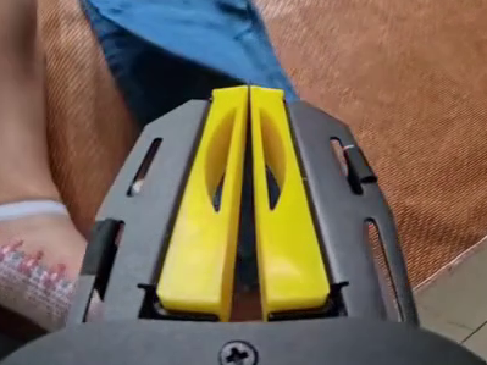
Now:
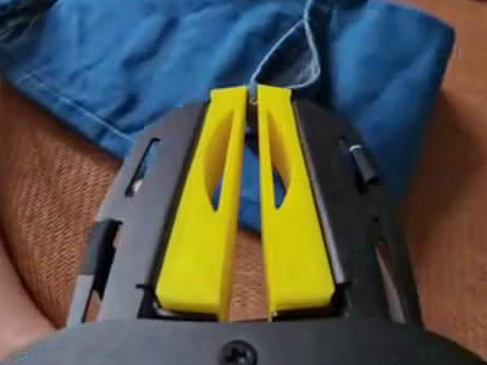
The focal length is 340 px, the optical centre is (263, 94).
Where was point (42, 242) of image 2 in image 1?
[79, 142]
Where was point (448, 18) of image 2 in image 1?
[410, 96]
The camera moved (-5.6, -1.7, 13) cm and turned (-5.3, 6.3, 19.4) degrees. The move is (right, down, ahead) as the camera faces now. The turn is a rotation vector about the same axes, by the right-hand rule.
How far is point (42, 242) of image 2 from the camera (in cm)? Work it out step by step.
Match in image 1: (79, 142)
Lens distortion: too large to triangulate
Estimated depth: about 22.4 cm
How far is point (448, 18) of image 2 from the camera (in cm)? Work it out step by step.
Match in image 1: (410, 96)
Lens distortion: too large to triangulate
Estimated depth: about 31.3 cm
